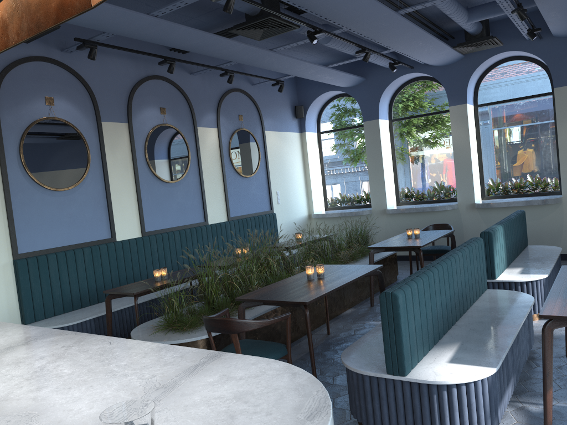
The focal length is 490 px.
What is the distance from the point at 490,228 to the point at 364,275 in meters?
1.69

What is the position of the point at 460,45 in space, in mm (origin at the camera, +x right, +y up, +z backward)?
(2667, 2518, -7381)

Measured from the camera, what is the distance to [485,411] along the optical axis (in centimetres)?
282

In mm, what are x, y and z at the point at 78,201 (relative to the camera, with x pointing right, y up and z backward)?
(-2457, 129, -5881)

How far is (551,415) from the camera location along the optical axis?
2.78 meters

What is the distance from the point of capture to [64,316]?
17.9ft

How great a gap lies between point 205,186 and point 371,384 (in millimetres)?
5227

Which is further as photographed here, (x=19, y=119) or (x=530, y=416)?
(x=19, y=119)

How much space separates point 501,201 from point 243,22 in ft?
16.9

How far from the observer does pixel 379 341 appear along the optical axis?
3.52 meters

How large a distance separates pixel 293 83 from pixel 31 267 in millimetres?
6408

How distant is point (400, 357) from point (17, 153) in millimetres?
4576

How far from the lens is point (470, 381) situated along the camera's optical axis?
2737mm

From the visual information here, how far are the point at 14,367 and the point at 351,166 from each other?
8884 millimetres

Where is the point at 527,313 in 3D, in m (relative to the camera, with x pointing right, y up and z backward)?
(1.89, -0.78, -3.80)

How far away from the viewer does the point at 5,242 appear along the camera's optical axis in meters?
5.16

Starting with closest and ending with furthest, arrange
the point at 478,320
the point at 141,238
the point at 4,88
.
the point at 478,320
the point at 4,88
the point at 141,238

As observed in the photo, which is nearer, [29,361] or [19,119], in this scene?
[29,361]

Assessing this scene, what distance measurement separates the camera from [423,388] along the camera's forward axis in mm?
2815

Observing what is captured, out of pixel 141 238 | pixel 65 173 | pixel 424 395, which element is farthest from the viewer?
pixel 141 238

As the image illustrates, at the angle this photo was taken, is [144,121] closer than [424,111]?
Yes

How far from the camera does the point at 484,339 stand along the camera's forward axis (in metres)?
3.32

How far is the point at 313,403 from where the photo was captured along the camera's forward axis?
3.86 ft
